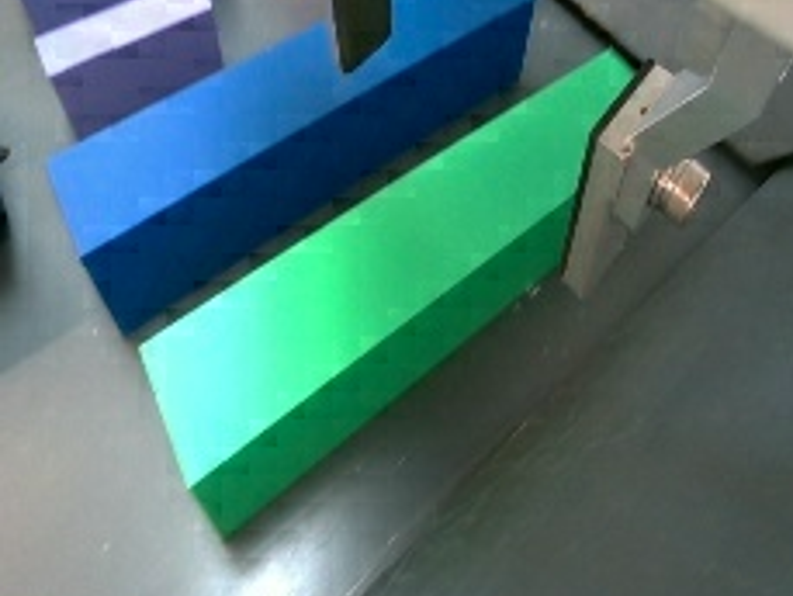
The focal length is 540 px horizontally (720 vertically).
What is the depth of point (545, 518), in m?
0.146
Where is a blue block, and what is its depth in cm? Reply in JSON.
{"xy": [171, 195], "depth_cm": 17.8}
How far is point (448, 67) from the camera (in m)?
0.233
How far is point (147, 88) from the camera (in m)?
0.236
